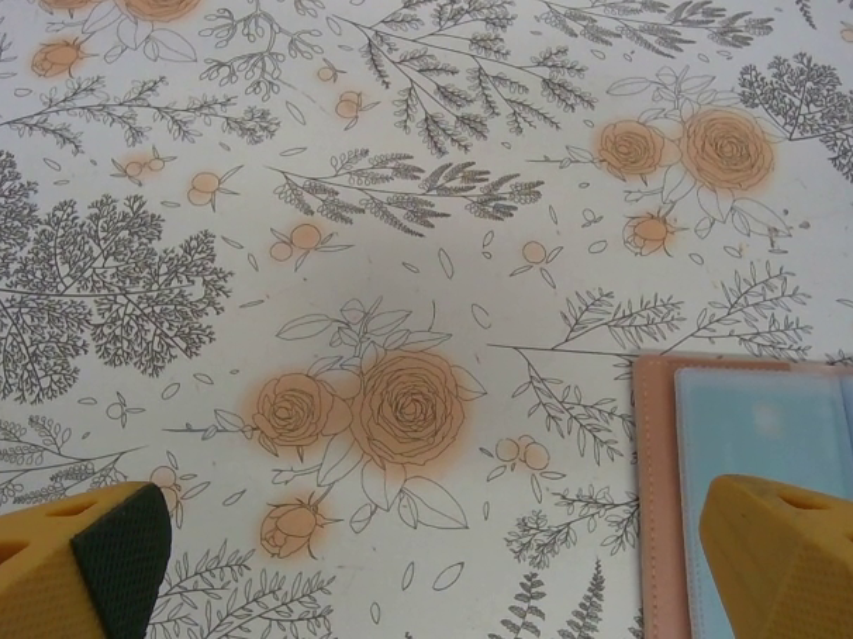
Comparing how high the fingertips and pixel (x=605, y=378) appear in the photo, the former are lower.
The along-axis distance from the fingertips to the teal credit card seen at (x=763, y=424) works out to 9 cm.
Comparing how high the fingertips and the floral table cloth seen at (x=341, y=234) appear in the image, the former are lower.
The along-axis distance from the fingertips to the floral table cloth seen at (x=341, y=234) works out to 14 cm.
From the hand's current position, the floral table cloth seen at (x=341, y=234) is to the left.
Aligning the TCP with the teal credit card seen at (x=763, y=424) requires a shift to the right.
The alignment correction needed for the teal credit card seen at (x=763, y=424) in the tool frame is 12 cm to the right and 5 cm down.
